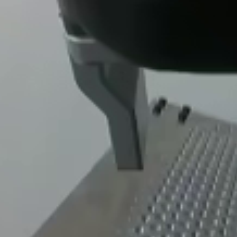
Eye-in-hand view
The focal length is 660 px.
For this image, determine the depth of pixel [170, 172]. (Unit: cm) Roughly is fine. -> 60 cm
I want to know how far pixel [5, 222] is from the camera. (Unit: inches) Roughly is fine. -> 57 in
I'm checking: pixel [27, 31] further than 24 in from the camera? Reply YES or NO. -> YES
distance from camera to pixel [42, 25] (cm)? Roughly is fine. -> 129 cm
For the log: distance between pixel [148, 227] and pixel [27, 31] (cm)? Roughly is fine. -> 87 cm
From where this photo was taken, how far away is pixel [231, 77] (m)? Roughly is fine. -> 1.22 m
